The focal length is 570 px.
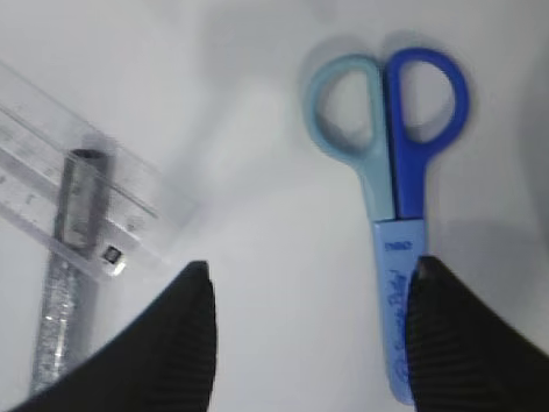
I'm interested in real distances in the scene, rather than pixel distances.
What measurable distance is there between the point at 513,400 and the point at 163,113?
145mm

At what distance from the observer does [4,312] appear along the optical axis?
0.698 feet

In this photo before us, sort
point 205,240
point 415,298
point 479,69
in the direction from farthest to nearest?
point 205,240
point 479,69
point 415,298

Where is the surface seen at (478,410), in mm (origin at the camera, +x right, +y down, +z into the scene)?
(28, 28, 80)

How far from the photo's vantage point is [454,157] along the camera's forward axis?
18.5 centimetres

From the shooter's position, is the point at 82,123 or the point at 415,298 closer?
the point at 415,298

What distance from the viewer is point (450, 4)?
171 mm

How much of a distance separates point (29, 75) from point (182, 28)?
5.1 cm

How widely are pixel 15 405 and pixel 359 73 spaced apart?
0.172 meters

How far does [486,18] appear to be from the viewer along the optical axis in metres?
0.172

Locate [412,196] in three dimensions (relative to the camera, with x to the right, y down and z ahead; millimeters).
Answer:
(45, -3, 184)

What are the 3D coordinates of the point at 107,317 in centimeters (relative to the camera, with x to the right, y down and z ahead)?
(-5.8, 3.9, 21.1)

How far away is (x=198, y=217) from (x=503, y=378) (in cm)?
13.5

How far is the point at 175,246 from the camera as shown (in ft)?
0.660

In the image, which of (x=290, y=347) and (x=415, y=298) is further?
(x=290, y=347)

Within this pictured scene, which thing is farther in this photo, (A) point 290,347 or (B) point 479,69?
(A) point 290,347

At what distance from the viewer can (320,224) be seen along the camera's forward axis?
195mm

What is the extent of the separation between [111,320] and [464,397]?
0.152 meters

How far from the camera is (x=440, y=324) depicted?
0.314 feet

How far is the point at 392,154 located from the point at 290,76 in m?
0.042

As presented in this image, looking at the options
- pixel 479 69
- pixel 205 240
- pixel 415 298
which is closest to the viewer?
pixel 415 298

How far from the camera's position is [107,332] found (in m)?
0.212

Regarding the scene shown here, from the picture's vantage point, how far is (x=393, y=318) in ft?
0.647
